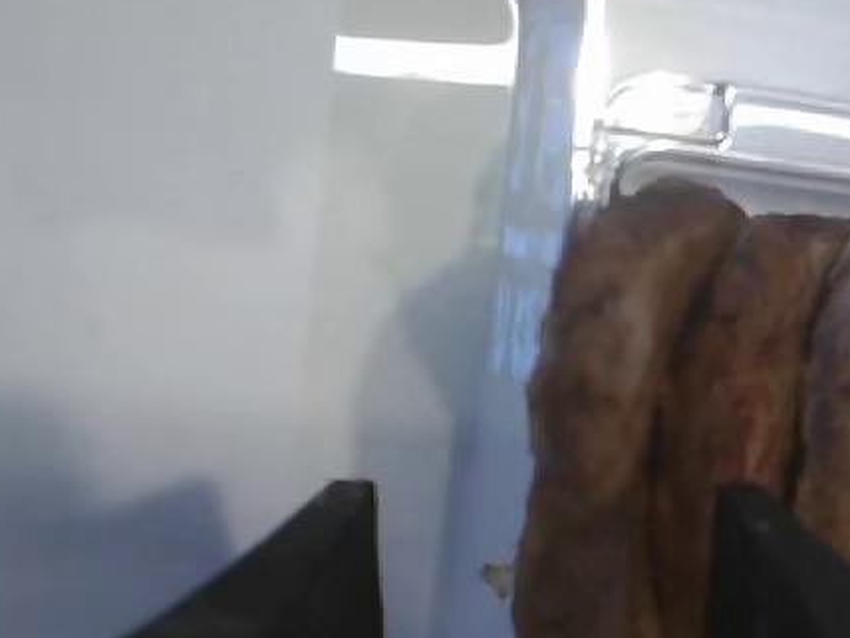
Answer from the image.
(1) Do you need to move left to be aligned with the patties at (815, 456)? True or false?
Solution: False
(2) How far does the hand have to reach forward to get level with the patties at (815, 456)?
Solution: About 2.3 cm
